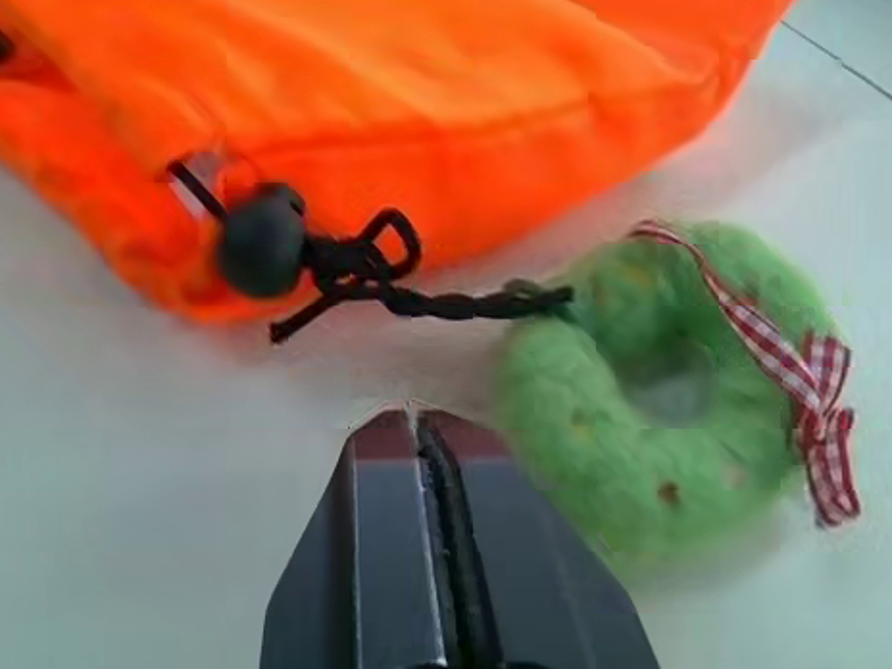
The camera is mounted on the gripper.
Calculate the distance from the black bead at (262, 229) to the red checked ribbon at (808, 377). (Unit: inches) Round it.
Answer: 4
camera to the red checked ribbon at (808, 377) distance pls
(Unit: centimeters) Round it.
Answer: 13
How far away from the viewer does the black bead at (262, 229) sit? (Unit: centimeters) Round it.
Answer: 12
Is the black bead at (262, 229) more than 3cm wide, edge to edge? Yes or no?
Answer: No.
